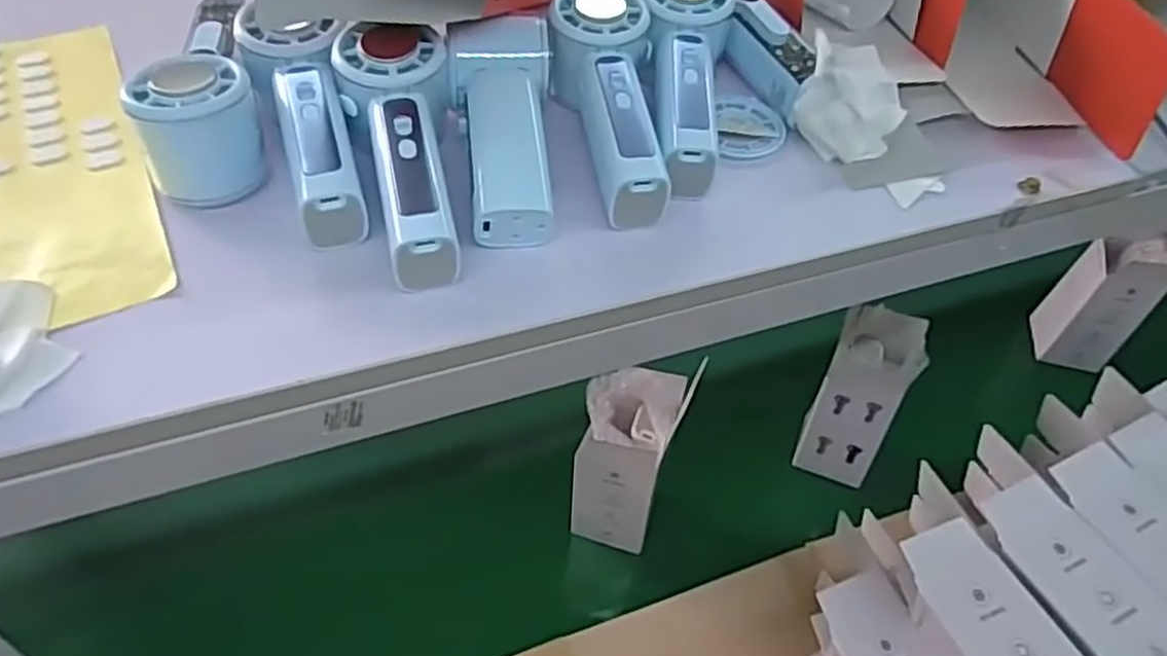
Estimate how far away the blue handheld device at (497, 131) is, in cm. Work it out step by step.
Endpoints: (497, 17), (510, 247)
Actual size ≈ 12.4 cm
Apparent size = √((510 − 497)² + (247 − 17)²) = 230 px
Focal length ≈ 780 px
Depth = focal length × actual size / apparent size = 780 × 12.4 / 230 = 42.1 cm
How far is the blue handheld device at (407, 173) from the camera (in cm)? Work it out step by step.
Endpoints: (387, 24), (404, 290)
Actual size ≈ 13.6 cm
Apparent size = √((404 − 387)² + (290 − 24)²) = 267 px
Depth = focal length × actual size / apparent size = 780 × 13.6 / 267 = 39.7 cm
